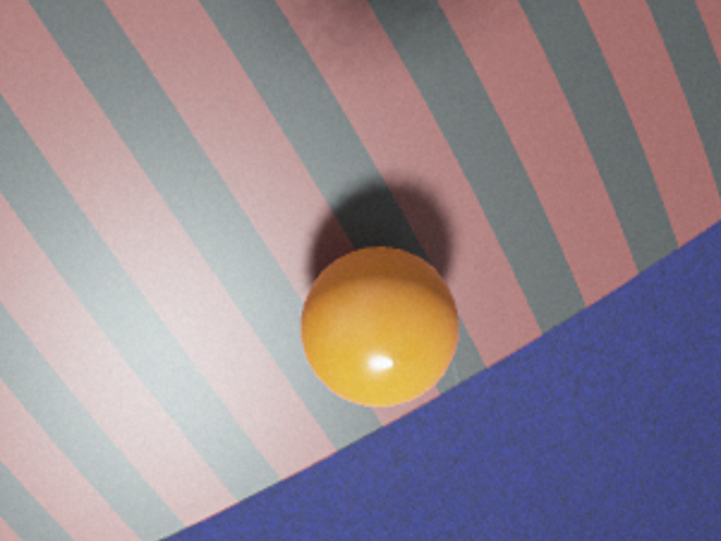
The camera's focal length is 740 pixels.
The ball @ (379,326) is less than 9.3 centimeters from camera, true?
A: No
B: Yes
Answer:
A: No
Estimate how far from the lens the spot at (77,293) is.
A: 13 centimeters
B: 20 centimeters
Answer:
B: 20 centimeters
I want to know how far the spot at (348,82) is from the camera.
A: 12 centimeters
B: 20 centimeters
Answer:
B: 20 centimeters
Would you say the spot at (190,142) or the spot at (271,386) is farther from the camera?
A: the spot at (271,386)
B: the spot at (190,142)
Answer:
A: the spot at (271,386)
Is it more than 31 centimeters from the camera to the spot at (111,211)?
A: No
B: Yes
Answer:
A: No
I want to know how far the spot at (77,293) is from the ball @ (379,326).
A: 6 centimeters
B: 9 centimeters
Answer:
B: 9 centimeters
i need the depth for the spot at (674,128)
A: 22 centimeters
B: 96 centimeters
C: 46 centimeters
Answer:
A: 22 centimeters
